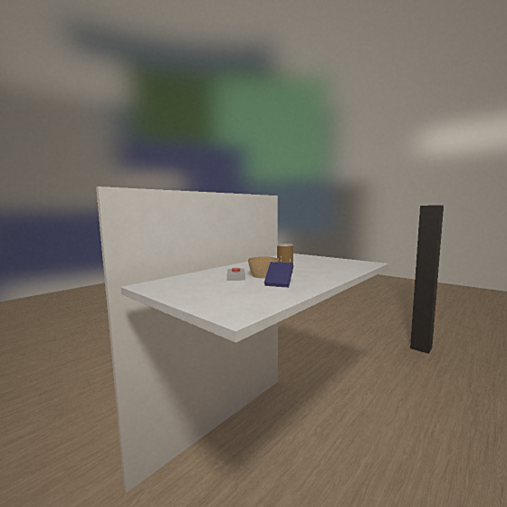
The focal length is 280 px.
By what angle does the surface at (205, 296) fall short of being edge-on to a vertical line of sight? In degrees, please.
About 90°
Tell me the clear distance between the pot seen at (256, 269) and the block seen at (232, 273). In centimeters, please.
About 2.1 centimetres
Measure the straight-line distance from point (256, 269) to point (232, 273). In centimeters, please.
About 9.6 centimetres
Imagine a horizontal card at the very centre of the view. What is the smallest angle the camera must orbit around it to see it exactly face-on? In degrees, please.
About 82°
